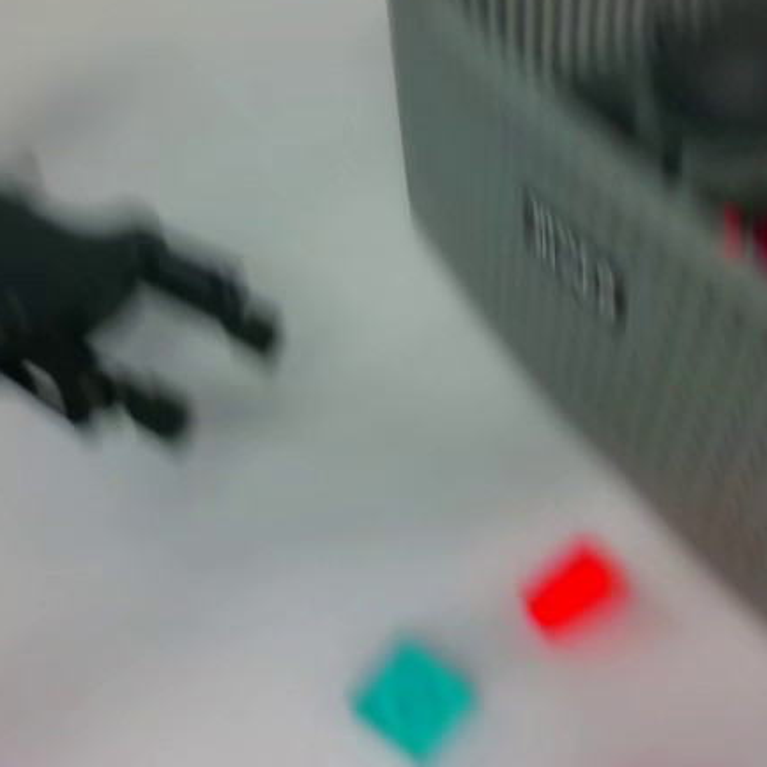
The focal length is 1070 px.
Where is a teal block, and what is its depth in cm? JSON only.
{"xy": [416, 698], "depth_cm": 34.9}
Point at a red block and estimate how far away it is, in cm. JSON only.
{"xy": [573, 587], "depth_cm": 36.4}
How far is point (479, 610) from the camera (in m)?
0.367
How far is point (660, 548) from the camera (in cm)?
37.1
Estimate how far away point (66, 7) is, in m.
0.634
